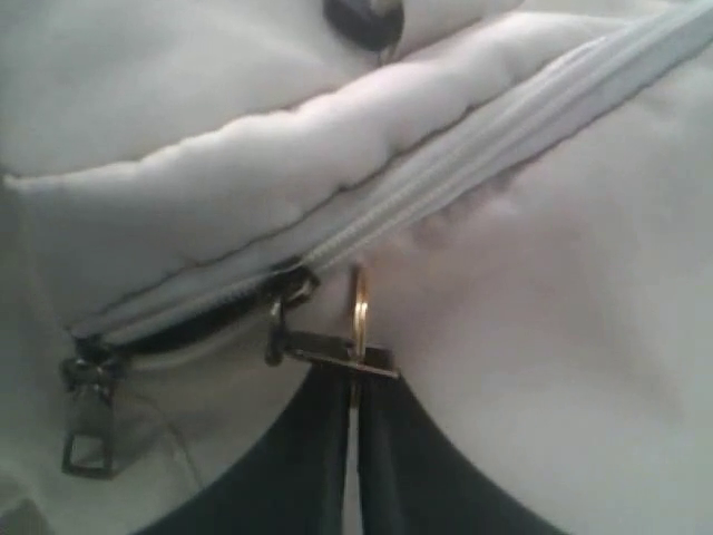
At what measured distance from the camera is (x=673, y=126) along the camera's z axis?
16.4 cm

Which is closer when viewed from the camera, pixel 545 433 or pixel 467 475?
pixel 467 475

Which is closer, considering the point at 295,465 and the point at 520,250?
the point at 295,465

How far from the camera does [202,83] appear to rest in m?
0.131

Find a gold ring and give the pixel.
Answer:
[359, 307]

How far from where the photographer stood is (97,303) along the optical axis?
127 mm

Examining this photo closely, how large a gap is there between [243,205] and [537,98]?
83 mm

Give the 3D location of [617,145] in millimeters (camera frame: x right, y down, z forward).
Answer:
(76, -29, 161)

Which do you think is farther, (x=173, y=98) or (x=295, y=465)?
(x=173, y=98)

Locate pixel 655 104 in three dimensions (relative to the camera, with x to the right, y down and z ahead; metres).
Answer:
(0.089, -0.041, 0.164)

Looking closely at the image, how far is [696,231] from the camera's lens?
161 millimetres

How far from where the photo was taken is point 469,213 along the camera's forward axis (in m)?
0.151

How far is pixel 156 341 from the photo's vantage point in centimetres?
13.1

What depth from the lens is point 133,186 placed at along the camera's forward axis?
120 millimetres

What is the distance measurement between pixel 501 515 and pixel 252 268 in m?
0.083

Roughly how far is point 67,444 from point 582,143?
0.505 ft

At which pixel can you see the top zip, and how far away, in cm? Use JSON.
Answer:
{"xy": [191, 318], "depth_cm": 13.1}

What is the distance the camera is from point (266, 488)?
0.220 feet

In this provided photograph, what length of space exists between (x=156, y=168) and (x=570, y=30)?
11.6 centimetres
